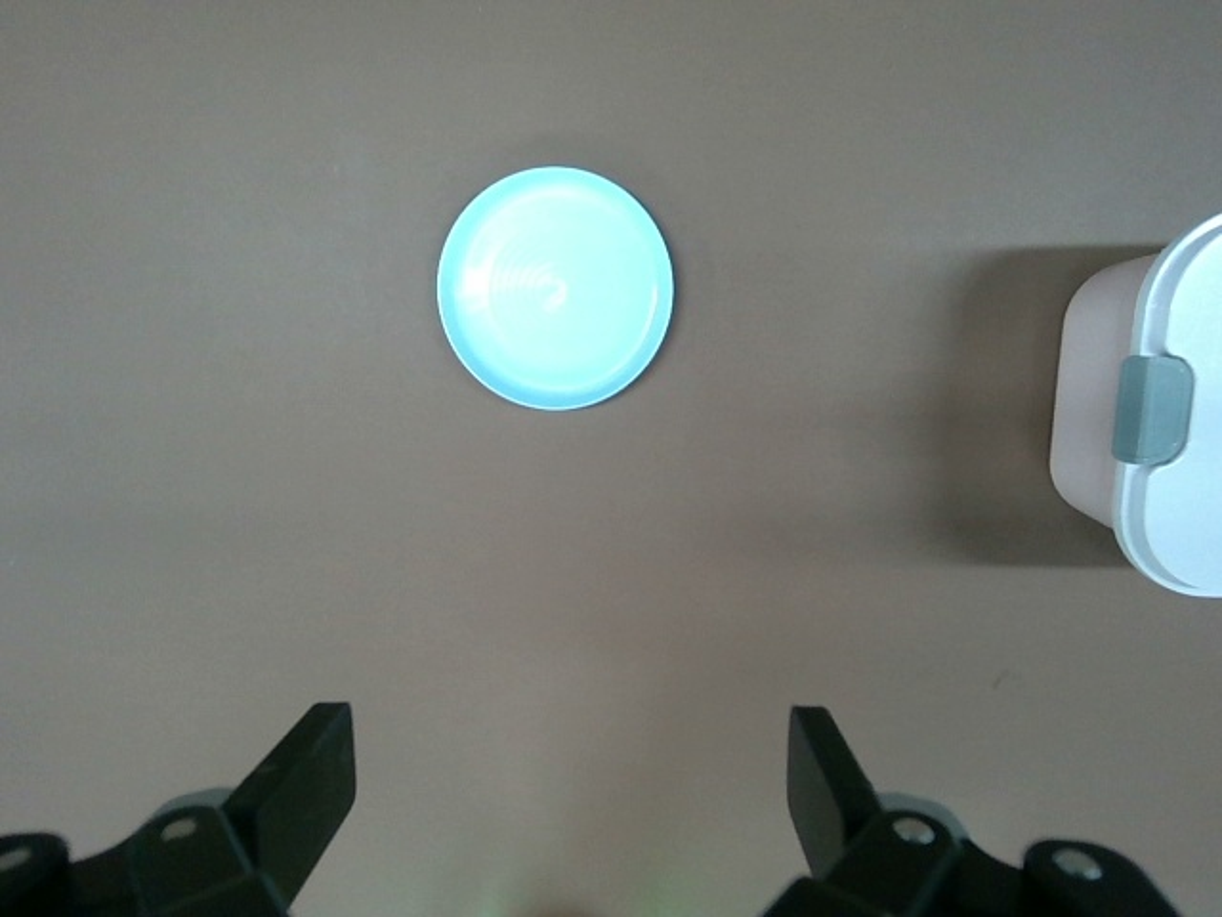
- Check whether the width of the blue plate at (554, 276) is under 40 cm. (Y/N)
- Y
